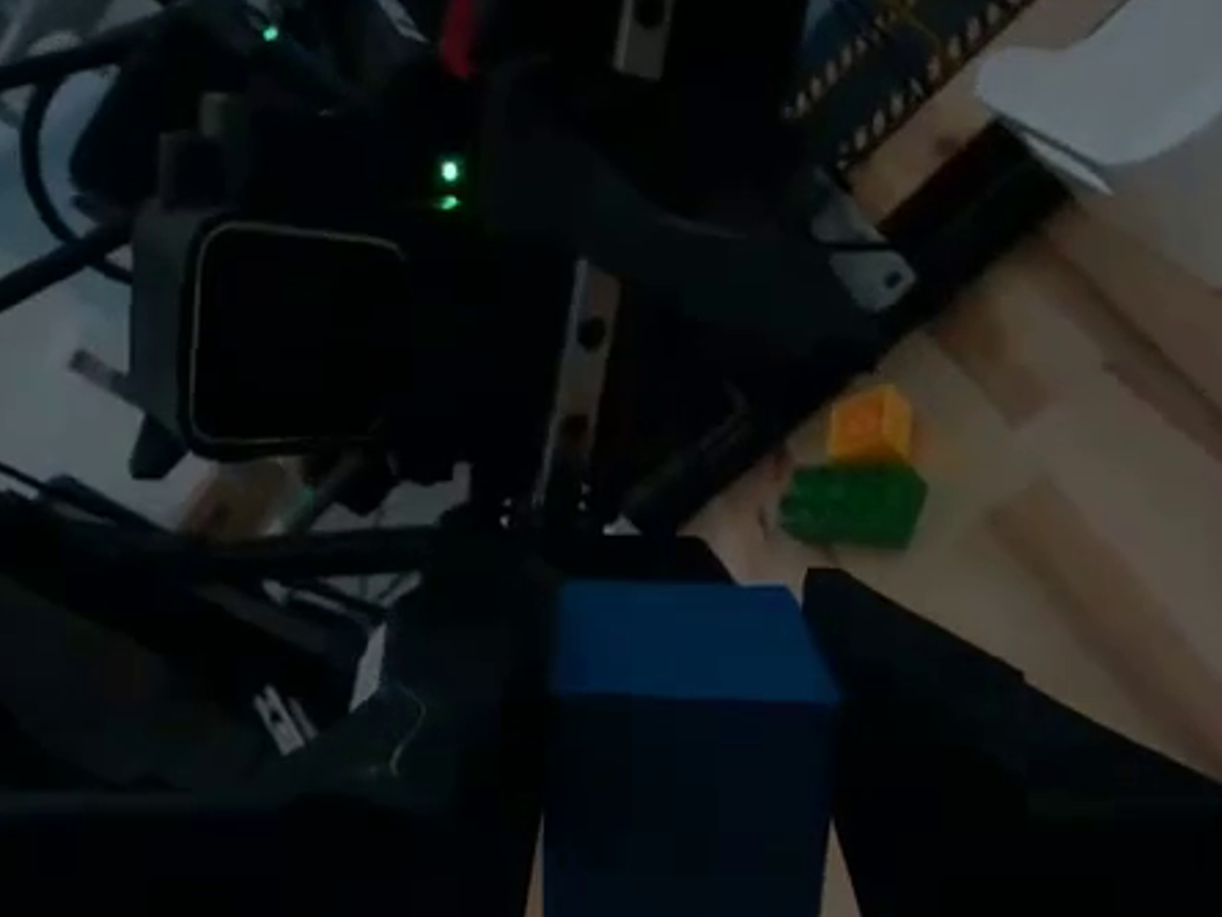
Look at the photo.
For the orange block at x=871, y=415, the width is 3.6 cm.
Of the blue block at x=687, y=794 and the orange block at x=871, y=415, the more distant from the viewpoint is the orange block.
